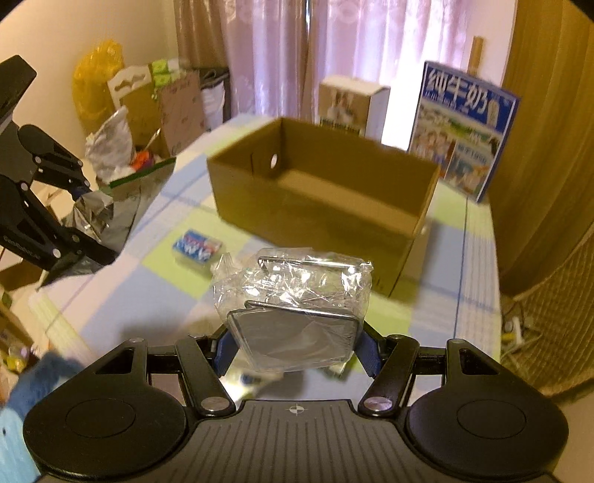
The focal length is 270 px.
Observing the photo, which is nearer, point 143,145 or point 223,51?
point 143,145

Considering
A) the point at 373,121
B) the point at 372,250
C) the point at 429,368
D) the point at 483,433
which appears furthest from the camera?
the point at 373,121

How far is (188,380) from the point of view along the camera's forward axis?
0.066m

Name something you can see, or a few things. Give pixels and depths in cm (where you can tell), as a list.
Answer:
- blue milk carton (463, 130): 47.7 cm
- open cardboard box (323, 193)
- checked tablecloth (460, 275): 42.1 cm

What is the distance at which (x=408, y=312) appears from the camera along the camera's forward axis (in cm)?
37.8

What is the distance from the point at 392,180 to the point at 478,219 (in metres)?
0.234

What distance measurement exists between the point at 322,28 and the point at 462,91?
42.82 inches

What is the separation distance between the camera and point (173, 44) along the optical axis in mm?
1419

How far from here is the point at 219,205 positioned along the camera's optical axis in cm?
47.2

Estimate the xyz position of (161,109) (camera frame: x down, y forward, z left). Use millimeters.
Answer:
(-688, 1052, 625)

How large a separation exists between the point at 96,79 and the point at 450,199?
173.9 cm

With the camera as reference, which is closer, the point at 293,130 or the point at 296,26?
the point at 293,130

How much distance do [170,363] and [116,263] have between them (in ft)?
1.475

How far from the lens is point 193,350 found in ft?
0.270

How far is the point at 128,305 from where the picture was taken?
1.230 feet

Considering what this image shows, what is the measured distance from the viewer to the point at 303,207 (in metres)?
0.361

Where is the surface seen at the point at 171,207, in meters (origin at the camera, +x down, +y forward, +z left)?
(-0.101, 0.527, 0.256)

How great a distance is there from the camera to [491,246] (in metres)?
0.463
